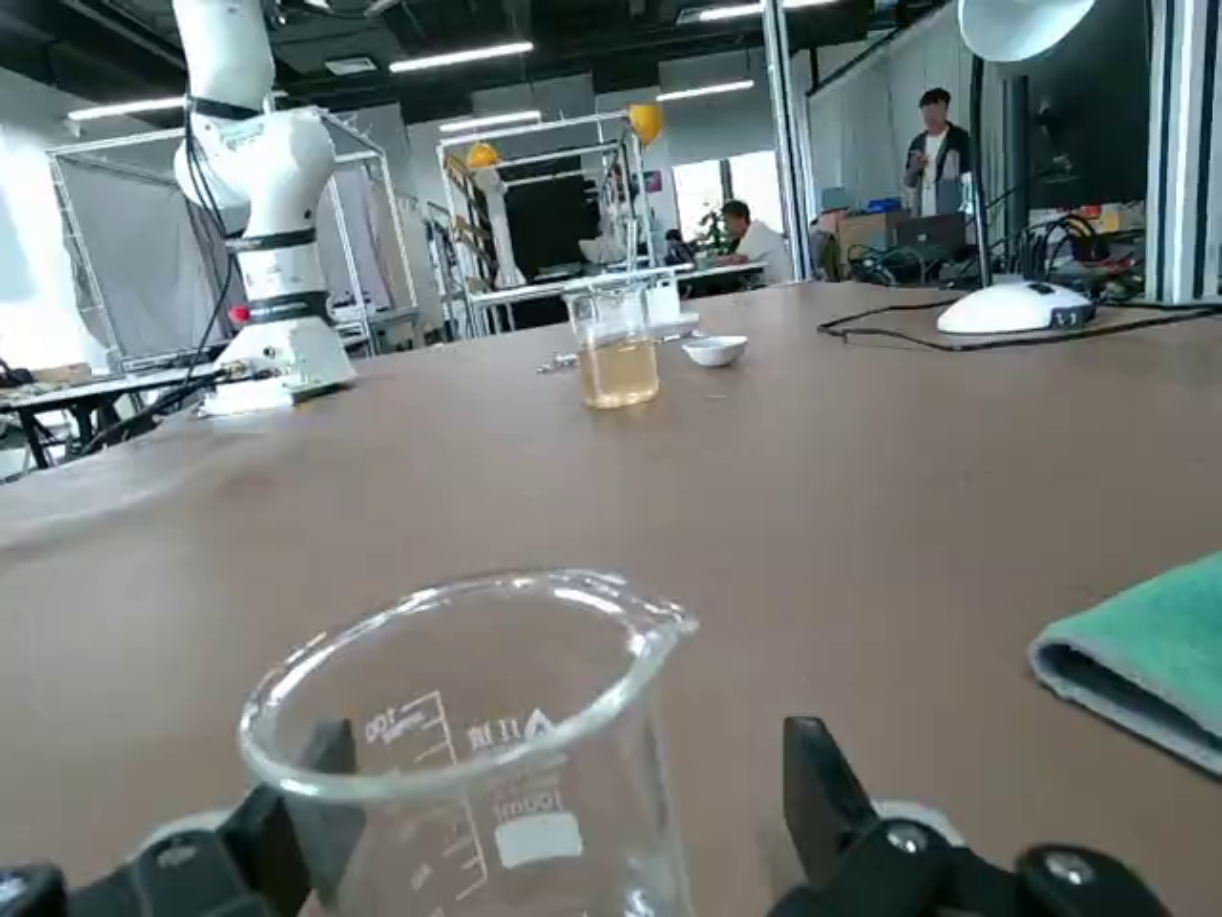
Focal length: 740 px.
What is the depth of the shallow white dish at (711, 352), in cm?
75.3
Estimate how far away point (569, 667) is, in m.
0.131
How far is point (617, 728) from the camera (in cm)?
11.3
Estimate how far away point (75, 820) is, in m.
0.201
